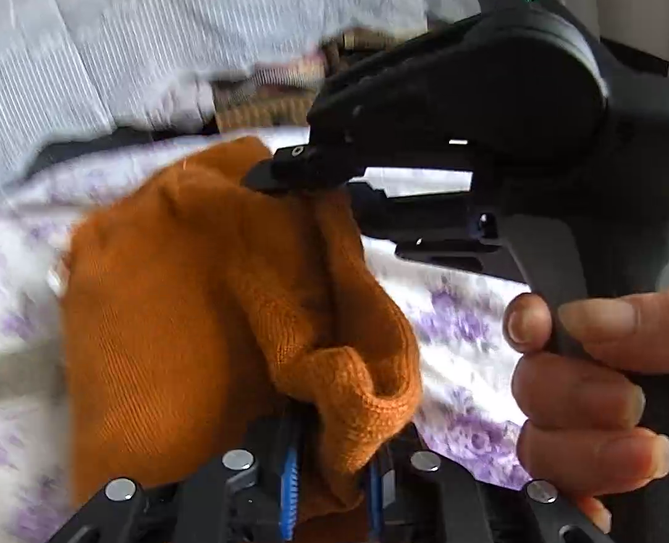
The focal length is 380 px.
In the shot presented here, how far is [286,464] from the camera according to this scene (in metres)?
0.075

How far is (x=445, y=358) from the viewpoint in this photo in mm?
190

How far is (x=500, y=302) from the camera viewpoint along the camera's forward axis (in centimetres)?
21.4

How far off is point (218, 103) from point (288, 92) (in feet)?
0.314

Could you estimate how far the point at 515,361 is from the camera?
0.182 metres

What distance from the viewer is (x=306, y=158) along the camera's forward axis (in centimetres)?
13.3

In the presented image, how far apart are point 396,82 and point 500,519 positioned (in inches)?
4.04

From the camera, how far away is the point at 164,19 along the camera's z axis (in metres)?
0.369

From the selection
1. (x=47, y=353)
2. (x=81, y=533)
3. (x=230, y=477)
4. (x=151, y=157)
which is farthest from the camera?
(x=151, y=157)

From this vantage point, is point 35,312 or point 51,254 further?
point 51,254

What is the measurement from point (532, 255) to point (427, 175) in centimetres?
19.8

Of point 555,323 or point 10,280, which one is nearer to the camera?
point 555,323

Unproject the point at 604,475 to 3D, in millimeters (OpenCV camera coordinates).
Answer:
(63, 46, 62)

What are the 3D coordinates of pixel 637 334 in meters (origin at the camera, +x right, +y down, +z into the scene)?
(0.070, 0.013, 0.067)

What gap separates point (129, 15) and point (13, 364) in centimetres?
42.3

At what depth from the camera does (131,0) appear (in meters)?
0.339

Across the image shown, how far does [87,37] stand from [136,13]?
73 millimetres

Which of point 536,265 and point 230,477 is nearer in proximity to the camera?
point 230,477

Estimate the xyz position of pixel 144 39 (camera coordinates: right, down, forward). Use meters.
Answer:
(-0.238, -0.301, 0.377)

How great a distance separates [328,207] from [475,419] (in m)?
0.117

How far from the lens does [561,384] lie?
7.8 cm

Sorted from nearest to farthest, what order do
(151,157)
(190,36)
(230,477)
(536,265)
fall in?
(230,477) < (536,265) < (151,157) < (190,36)

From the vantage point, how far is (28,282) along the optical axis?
251 mm
